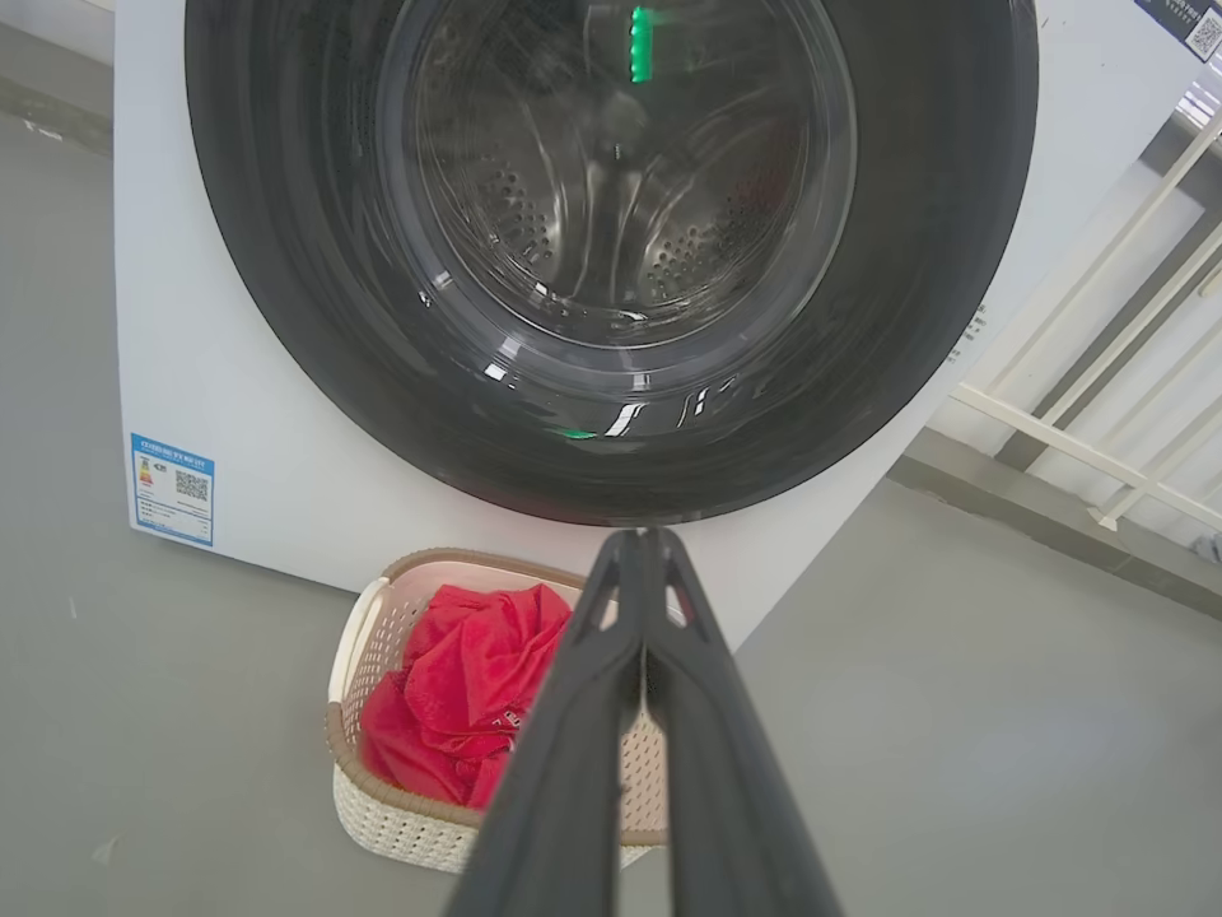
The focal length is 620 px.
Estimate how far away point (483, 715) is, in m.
0.41
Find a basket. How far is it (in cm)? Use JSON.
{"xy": [406, 825], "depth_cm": 36.8}
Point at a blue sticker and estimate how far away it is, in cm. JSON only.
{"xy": [175, 475], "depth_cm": 51.0}
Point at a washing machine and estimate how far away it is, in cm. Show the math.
Location: (565, 252)
Endpoints: (117, 322), (1004, 322)
Apparent size = 1004 - 117 = 887 px
Actual size ≈ 63.7 cm
Depth = focal length * actual size / apparent size = 620 * 63.7 / 887 = 44.5 cm
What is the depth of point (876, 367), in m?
0.41
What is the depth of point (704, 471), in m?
0.46
